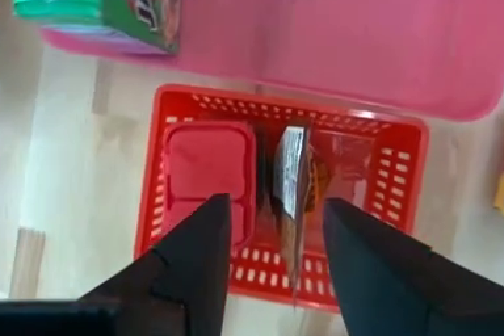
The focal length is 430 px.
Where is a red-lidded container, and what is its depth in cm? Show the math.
Location: (210, 148)
Opposite edges: (164, 185), (255, 185)
Size in pixels = 255 − 164 = 91 px
Physical size ≈ 4.6 cm
Distance from the camera = focal length × physical size / size in pixels = 430 × 4.6 / 91 = 21.7 cm
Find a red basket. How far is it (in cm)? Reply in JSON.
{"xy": [370, 143], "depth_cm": 28.2}
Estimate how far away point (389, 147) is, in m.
0.263
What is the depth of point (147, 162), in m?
0.241
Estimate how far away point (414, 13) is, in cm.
27.8
